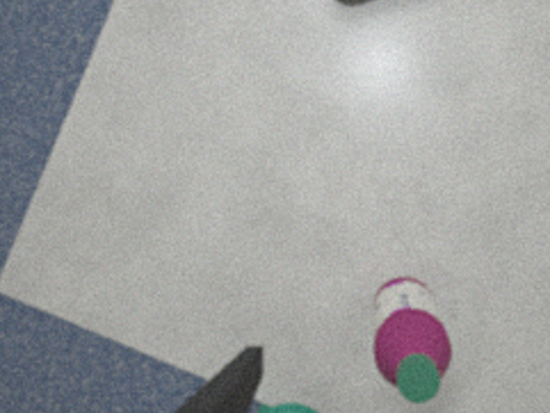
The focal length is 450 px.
viewer distance to the bottle near column 409, row 338: 0.330 meters
the spot at column 160, row 181–the bottle near column 409, row 338 distance: 0.289 meters
depth to the spot at column 320, row 174: 0.452 meters
